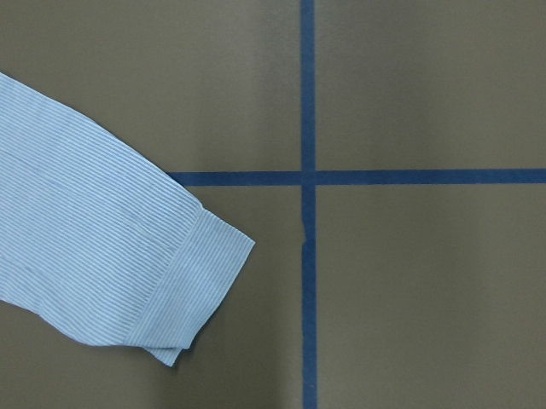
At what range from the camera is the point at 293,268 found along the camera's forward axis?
0.270 metres

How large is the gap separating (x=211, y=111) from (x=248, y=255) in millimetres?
105

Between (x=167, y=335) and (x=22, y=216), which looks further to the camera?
(x=22, y=216)

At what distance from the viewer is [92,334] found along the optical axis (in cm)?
26.5

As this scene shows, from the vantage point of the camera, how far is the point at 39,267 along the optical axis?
11.11 inches

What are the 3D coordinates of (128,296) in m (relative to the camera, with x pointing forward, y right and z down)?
(0.271, -0.100, 0.064)

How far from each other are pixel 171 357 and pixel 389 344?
145 mm

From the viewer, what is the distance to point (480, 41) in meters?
0.267

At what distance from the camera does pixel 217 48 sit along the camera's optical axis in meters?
0.282

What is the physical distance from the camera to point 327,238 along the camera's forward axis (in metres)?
0.268

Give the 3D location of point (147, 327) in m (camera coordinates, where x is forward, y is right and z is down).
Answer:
(0.264, -0.085, 0.083)

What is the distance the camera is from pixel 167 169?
28.2cm

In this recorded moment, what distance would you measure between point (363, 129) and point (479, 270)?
4.75 inches

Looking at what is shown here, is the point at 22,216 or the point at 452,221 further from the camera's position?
the point at 22,216

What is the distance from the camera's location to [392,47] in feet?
0.891

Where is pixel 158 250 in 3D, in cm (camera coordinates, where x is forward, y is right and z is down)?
(27.5, -8.1, 3.3)

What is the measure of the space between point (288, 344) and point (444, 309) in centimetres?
10.6

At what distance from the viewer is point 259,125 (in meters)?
0.276

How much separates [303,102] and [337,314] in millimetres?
147

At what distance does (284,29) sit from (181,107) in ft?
0.301

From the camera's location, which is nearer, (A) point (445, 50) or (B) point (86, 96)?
(A) point (445, 50)
